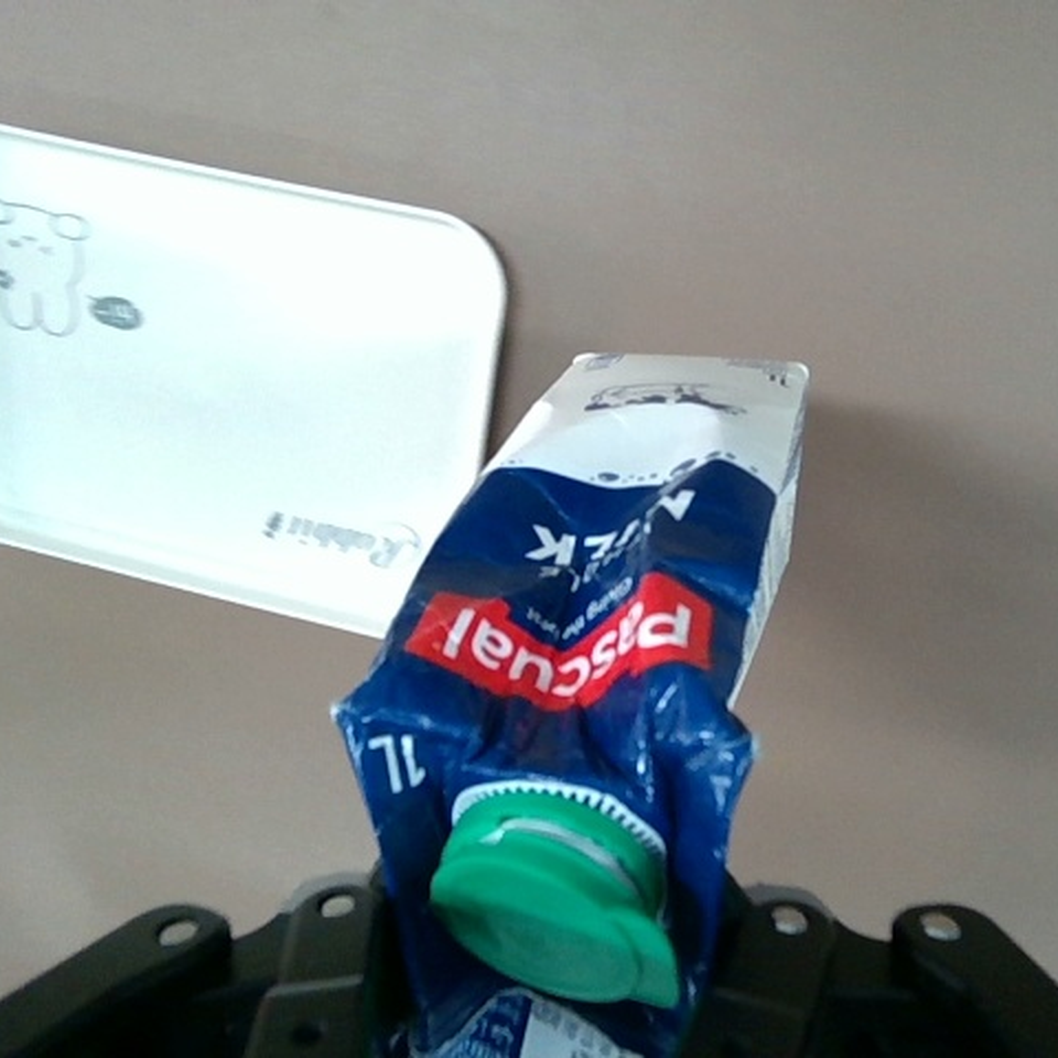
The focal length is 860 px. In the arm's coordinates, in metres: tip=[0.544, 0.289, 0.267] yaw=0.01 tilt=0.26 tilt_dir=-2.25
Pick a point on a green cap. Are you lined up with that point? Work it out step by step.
Green cap: at (549, 891)
Going straight down, the gripper lands at: (559, 842)
Gap right in the image ≈ 0.010 m
Gap up in the image ≈ 0.033 m (as if seen from straight overhead; perspective puts the point's pixel below the landing spot)
Image right, in the arm's axes = (cos(yaw), sin(yaw)) = (cos(0.01), sin(0.01)) = (1.000, 0.010)
Image up, in the arm's axes = (-sin(yaw), cos(yaw)) = (-0.010, 1.000)
Move = gap right × image right + gap up × image up = 0.010 × (1.000, 0.010) + 0.033 × (-0.010, 1.000) = (0.010, 0.033) m
Goal = tip + move = (0.544, 0.289) + (0.010, 0.033) = (0.554, 0.322) m
Distance to move = √(0.010² + 0.033²) = 0.034 m
Lined up (within 0.02 m)? 0.034 ≥ 0.02, so no
